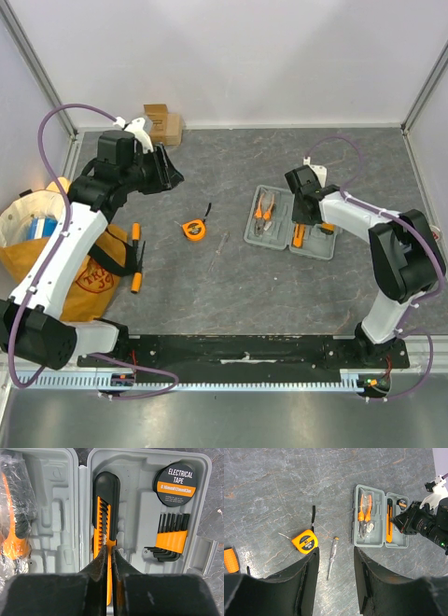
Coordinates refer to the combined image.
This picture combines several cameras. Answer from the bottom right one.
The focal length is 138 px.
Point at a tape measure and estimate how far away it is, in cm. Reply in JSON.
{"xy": [305, 541], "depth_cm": 36.5}
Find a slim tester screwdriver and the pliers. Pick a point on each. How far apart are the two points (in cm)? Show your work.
Slim tester screwdriver: at (332, 558), depth ≈ 41.6 cm
Pliers: at (368, 516), depth ≈ 45.1 cm
Offset in the image plane ≈ 17.6 cm
Depth offset = 45.1 - 41.6 = 3.5 cm
Distance = √(offset in the image plane² + depth offset²) = √(17.6² + 3.5²) = 17.9 cm
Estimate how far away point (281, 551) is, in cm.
35.8
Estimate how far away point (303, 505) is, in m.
0.39
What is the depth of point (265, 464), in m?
0.35
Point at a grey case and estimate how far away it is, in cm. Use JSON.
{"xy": [383, 518], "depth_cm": 48.5}
